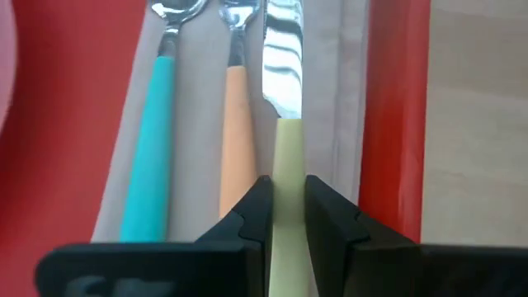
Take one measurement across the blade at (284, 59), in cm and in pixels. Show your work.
Real span ~ 1.8 cm
Opposite edges: (263, 59), (301, 59)
Span in the image = 301 - 263 = 38 px
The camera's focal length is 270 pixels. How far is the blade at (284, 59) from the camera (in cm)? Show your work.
Distance from the camera = focal length * real span / span in the image = 270 * 1.8 / 38 = 12.8 cm
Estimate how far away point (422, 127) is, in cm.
11.7
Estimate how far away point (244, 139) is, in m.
0.124
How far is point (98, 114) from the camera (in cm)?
14.7
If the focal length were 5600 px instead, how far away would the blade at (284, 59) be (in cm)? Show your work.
Distance from the camera = focal length * real span / span in the image = 5600 * 1.8 / 38 = 265.3 cm
